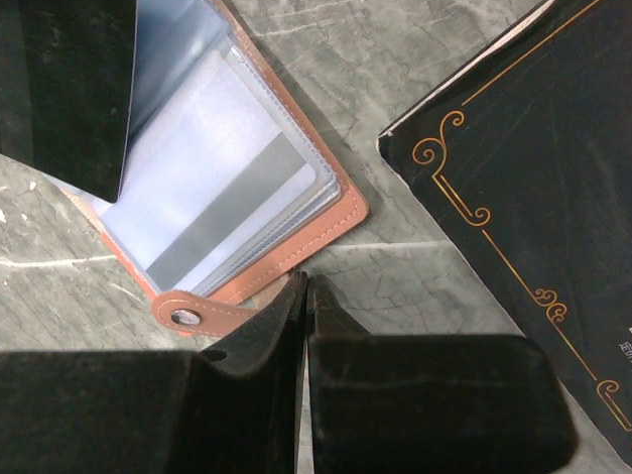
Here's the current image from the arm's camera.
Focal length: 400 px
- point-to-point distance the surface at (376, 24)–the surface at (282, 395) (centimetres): 11
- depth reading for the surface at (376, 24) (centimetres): 12
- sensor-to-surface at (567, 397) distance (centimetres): 14
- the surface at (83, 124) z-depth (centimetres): 14
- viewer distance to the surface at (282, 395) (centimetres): 6
